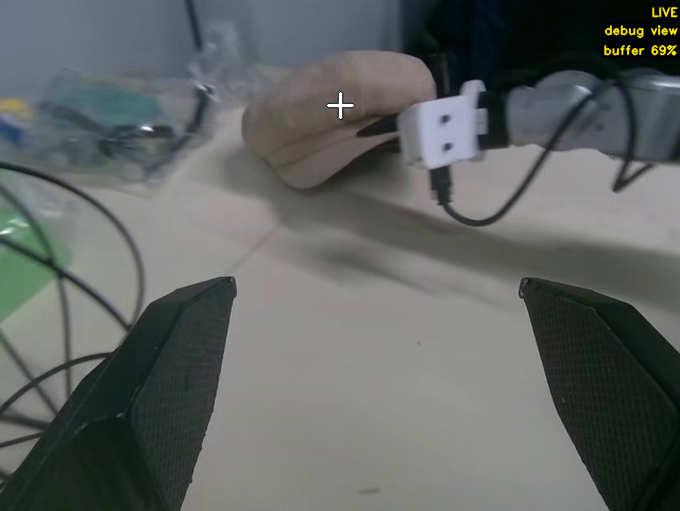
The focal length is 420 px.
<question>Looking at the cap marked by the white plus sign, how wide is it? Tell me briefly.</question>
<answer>Around 105 millimeters across.</answer>
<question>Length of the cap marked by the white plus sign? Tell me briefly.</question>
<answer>It's 195 millimeters long.</answer>
